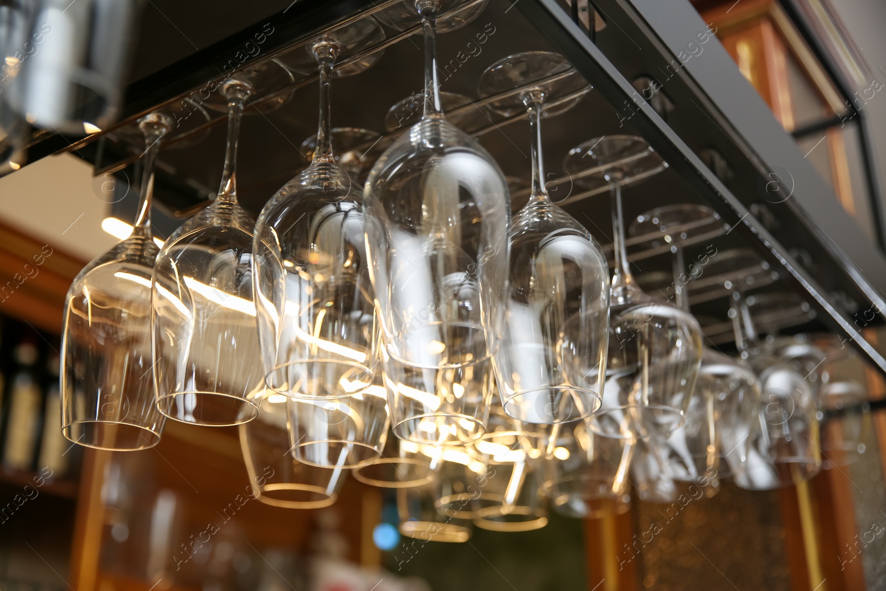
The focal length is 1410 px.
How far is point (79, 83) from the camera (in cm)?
78.7
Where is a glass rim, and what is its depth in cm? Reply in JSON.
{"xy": [318, 361], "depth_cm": 90.1}
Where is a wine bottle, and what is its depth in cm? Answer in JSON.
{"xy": [53, 425], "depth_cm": 276.1}
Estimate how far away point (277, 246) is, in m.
0.910
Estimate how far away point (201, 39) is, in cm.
100.2
